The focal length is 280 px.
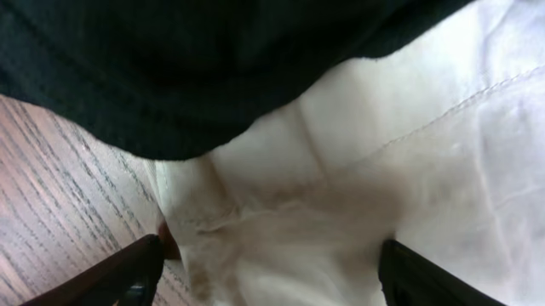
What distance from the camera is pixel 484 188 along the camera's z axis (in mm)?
94

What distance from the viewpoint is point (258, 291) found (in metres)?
0.105

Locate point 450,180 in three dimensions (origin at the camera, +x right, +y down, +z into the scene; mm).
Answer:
(60, 9, 94)

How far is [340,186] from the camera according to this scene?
0.096 metres

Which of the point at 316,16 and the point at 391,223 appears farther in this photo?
the point at 391,223

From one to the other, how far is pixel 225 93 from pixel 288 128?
26 millimetres

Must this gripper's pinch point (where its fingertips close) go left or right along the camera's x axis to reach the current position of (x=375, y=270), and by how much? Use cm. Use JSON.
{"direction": "right", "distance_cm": 3.9}

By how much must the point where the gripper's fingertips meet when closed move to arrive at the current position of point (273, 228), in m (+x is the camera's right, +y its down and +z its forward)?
(0.001, -0.007, 0.005)

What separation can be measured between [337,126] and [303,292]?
6.5 centimetres

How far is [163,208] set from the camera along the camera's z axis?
96mm

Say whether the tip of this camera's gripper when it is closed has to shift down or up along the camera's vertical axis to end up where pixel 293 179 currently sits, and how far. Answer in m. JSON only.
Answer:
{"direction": "up", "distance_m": 0.025}

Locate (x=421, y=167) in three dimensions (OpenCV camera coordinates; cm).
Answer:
(5.0, 0.5, 9.3)

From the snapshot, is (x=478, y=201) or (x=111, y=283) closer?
(x=111, y=283)

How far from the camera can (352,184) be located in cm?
9.6

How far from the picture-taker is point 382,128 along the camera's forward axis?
0.294 ft

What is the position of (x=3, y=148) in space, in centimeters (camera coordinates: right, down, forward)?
(-9.0, -0.2, 9.2)

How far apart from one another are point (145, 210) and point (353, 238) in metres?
0.075

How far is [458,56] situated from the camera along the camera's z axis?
8.4 cm

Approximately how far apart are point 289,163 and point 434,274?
0.051 metres

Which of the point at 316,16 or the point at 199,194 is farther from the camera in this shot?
the point at 199,194

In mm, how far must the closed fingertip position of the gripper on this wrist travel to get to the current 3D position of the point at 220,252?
19

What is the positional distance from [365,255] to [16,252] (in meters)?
0.129

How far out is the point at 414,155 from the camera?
0.092 meters

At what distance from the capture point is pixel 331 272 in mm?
104

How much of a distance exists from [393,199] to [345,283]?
0.124ft
